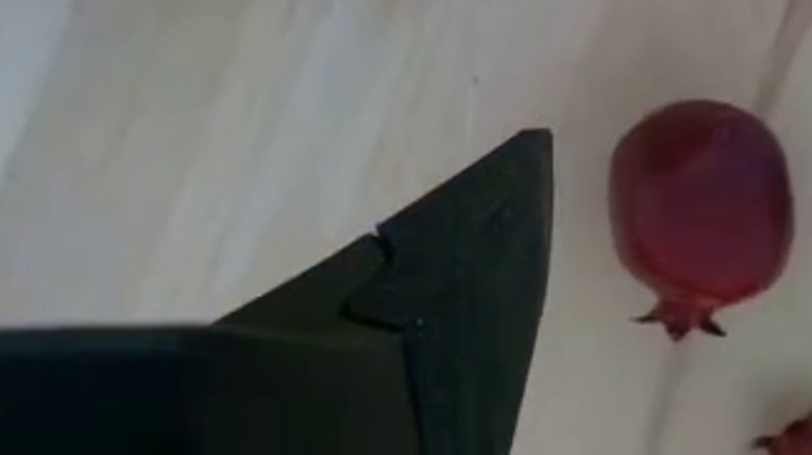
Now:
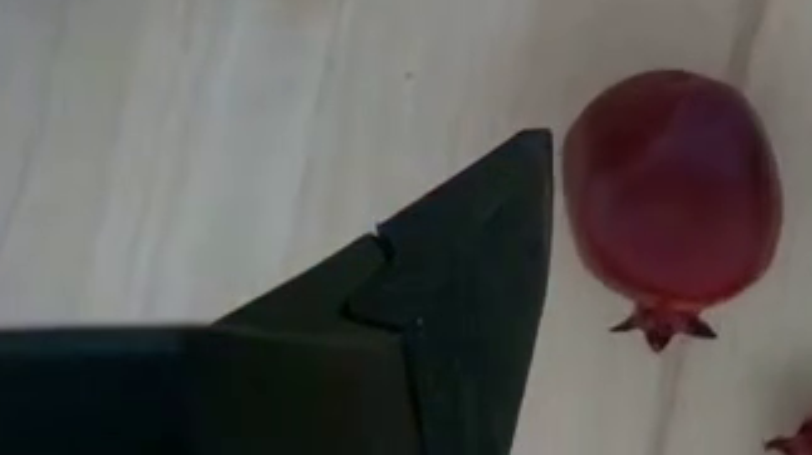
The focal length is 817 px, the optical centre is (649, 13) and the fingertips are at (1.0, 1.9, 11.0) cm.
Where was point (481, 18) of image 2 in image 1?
[547, 39]
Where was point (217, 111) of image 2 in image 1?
[302, 97]
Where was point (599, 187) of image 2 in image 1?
[644, 190]
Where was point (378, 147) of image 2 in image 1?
[439, 143]
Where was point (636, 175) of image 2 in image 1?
[676, 183]
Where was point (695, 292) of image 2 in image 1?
[719, 289]
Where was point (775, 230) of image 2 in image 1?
[789, 243]
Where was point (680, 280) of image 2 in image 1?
[705, 277]
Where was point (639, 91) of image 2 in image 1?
[684, 115]
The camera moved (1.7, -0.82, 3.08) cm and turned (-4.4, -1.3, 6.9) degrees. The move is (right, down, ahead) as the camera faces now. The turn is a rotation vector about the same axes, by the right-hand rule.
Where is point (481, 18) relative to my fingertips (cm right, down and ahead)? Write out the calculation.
Same point in image 1: (547, 39)
Lens distortion: small
With the camera's turn undone = (547, 39) rotated by (4.4, 1.3, -6.9) degrees = (566, -13)
Parallax in x = 566 - 481 = 85 px
Pixels from centre = 566 - 649 = -83 px
Depth = (focal length * move right - pixels from centre * move ahead) / parallax = (817 * 1.7 - (-83) * 3.08) / 85 = (1388.9 - (-255.64)) / 85 = 1644.54 / 85 = 19.3 cm
Right of the camera = (x - centre x) * depth / focal length = (481 - 649) * 19.3 / 817 = -4.0 cm
Down from the camera = (y - centre y) * depth / focal length = (18 - 13) * 19.3 / 817 = 0.1 cm
From the fingertips = (right, down, depth) - fingertips = (-4.0, 0.1, 19.3) - (1.0, 1.9, 11.0) = (-5.0, -1.8, 8.3) cm
Would the fingertips close on that exact spot? no
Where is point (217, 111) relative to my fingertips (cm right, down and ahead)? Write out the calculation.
Same point in image 1: (302, 97)
Lens distortion: small
With the camera's turn undone = (302, 97) rotated by (4.4, 1.3, -6.9) degrees = (335, 73)
Parallax in x = 335 - 217 = 118 px
Pixels from centre = 335 - 649 = -314 px
Depth = (focal length * move right - pixels from centre * move ahead) / parallax = (817 * 1.7 - (-314) * 3.08) / 118 = (1388.9 - (-967.12)) / 118 = 2356.02 / 118 = 20.0 cm
Right of the camera = (x - centre x) * depth / focal length = (217 - 649) * 20.0 / 817 = -10.6 cm
Down from the camera = (y - centre y) * depth / focal length = (111 - 13) * 20.0 / 817 = 2.4 cm
From the fingertips = (right, down, depth) - fingertips = (-10.6, 2.4, 20.0) - (1.0, 1.9, 11.0) = (-11.6, 0.5, 9.0) cm
Would the fingertips close on that exact spot? no
